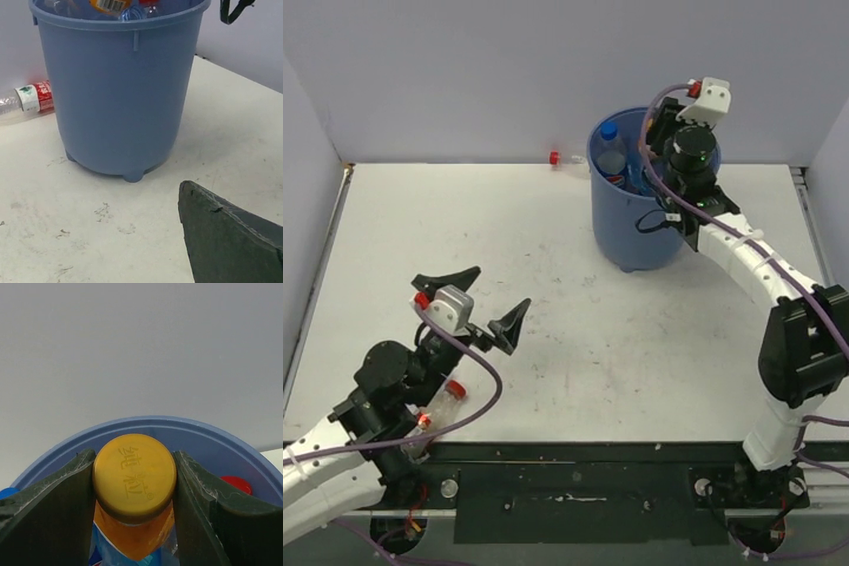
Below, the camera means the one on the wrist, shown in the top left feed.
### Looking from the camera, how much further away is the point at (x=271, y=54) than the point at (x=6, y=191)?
12.7 inches

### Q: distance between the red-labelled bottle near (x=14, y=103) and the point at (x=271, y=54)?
23.6 inches

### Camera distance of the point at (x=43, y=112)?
28.1 inches

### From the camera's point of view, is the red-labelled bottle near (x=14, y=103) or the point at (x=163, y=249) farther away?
the red-labelled bottle near (x=14, y=103)

